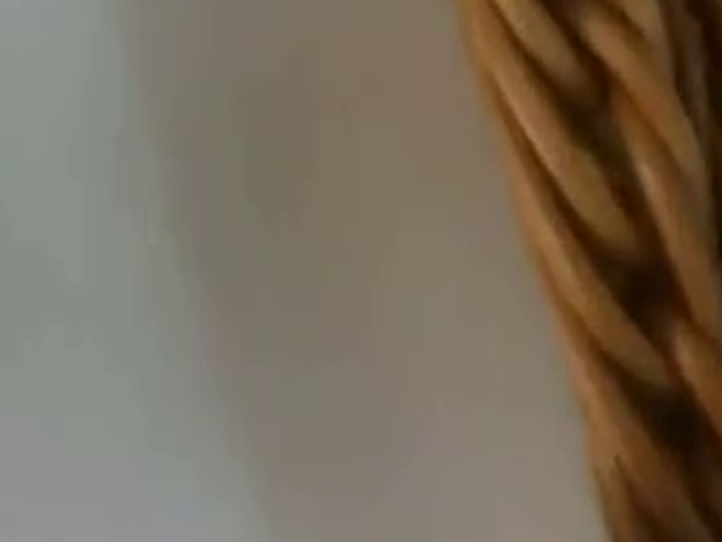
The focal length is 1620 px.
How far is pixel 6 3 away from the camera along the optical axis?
181 mm

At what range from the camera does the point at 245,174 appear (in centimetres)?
18.7

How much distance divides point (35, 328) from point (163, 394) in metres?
0.016

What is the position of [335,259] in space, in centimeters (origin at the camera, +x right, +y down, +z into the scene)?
(-0.3, -0.1, 18.8)

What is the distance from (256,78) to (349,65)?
0.011 metres

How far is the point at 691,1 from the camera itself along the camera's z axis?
19.0 centimetres

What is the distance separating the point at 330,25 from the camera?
191 millimetres

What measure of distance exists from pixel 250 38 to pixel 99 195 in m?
0.026

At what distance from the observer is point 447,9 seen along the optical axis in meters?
0.194

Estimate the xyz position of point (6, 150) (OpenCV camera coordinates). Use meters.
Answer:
(-0.040, -0.013, 0.180)

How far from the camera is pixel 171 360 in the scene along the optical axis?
0.599ft

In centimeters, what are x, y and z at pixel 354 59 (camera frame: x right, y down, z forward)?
(-0.1, -2.5, 19.1)

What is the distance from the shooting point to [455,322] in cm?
19.1

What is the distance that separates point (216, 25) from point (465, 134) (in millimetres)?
32

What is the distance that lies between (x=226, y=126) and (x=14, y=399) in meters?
0.039

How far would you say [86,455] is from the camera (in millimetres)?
180

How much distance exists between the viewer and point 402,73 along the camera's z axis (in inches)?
7.57

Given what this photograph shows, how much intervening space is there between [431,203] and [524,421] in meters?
0.028
